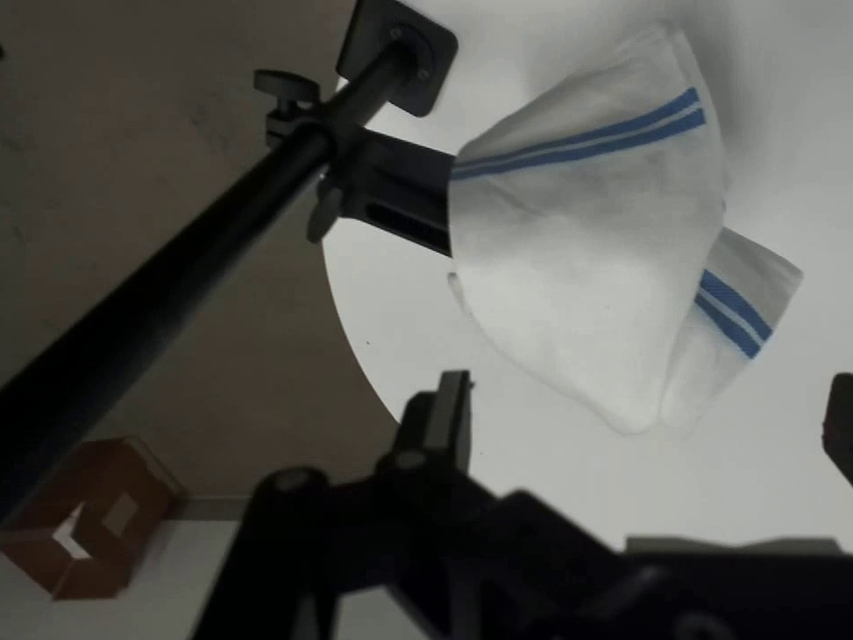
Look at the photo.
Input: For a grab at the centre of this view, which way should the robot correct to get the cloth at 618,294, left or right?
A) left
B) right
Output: B
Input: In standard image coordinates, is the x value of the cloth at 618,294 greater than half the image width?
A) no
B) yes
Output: B
